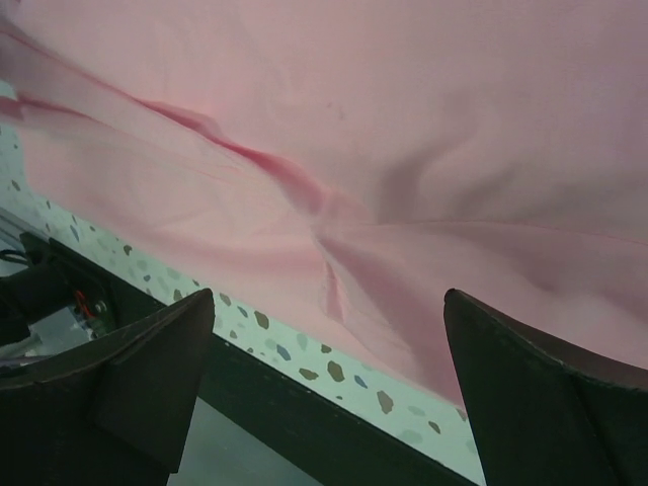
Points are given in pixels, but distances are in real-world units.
Straight-line distance, the spot at column 33, row 313 to the spot at column 205, row 177: thirteen inches.
Relative to the camera, the spot at column 267, row 440 sits at a depth of fifteen inches.
Seen from the camera, the spot at column 205, row 177 lies at a depth of eleven inches.
Comparing how far the spot at column 532, row 383 and the spot at column 156, row 72 are from the camera, the nearer is the spot at column 532, row 383.
The spot at column 273, row 298 sits eleven inches from the camera.
The difference in camera distance, the spot at column 33, row 313 minus the spot at column 258, row 95, is nine inches.
The distance separating the spot at column 258, row 95 and the spot at column 156, row 72 is roughly three inches.
